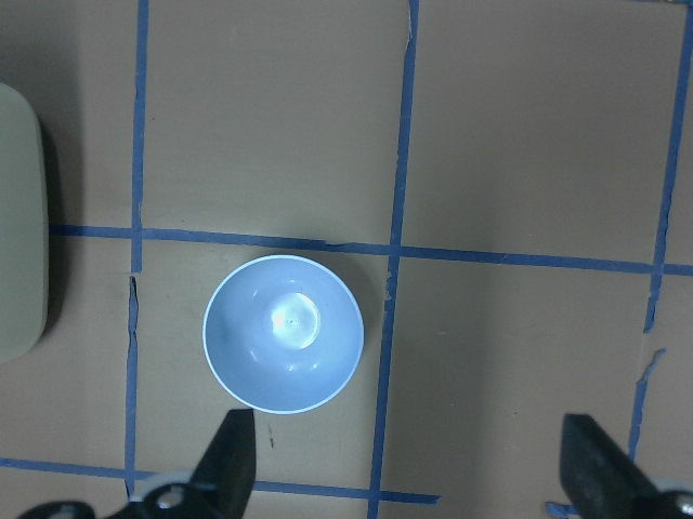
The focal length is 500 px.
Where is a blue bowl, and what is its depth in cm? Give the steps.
Position in the image: (283, 329)
Edge pixels: (203, 334), (363, 334)
Size in pixels = 363 - 203 = 160 px
True size ~ 13.6 cm
Distance = focal length * true size / size in pixels = 500 * 13.6 / 160 = 42.5 cm
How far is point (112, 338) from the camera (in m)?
0.485
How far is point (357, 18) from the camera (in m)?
0.446
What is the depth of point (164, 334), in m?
0.484
